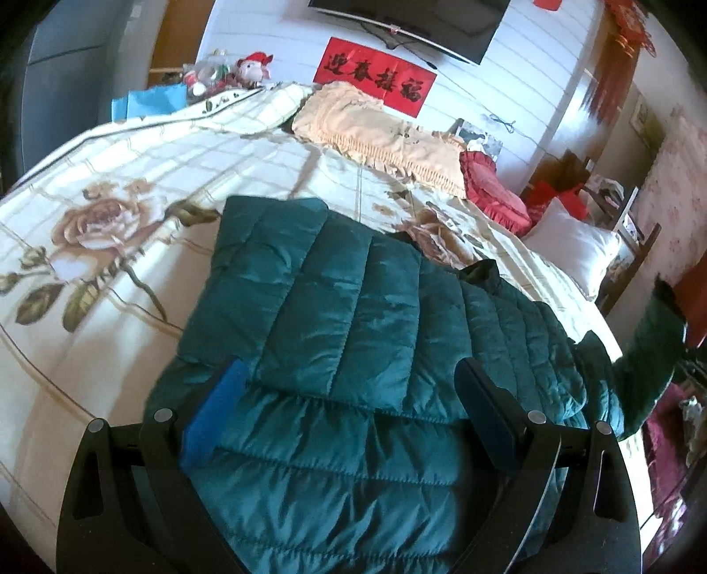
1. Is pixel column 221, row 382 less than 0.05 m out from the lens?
no
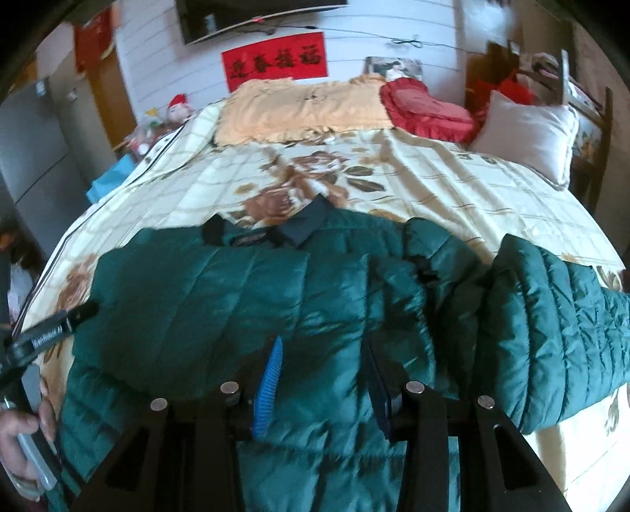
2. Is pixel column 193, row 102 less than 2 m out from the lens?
yes
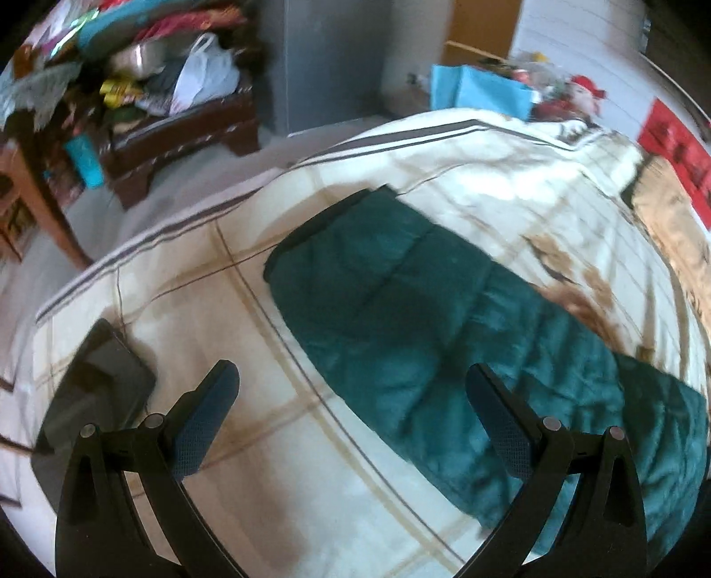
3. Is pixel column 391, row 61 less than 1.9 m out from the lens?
yes
